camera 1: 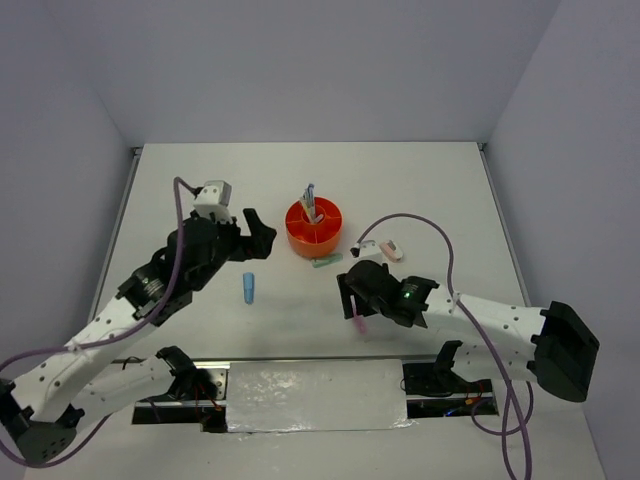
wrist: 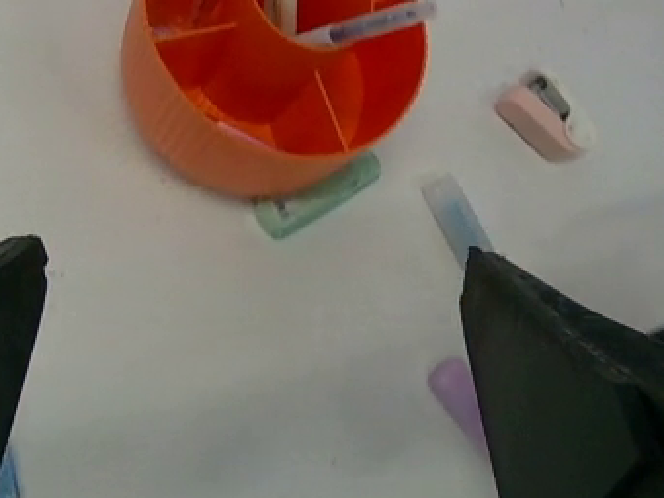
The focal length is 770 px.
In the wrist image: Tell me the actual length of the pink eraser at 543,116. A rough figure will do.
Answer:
67 mm
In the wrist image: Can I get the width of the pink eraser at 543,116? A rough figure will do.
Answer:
42 mm
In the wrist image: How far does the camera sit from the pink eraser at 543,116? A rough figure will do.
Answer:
507 mm
